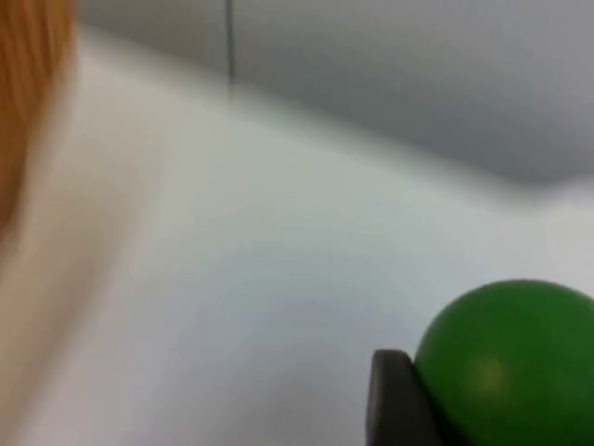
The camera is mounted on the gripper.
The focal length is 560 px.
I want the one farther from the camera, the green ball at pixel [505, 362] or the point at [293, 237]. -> the point at [293, 237]
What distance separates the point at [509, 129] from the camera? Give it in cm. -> 40.7 cm
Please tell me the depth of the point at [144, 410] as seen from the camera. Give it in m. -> 0.288 m
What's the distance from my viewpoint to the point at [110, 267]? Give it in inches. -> 13.0 in
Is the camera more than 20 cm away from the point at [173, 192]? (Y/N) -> Y
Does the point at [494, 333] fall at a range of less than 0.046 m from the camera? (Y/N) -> N
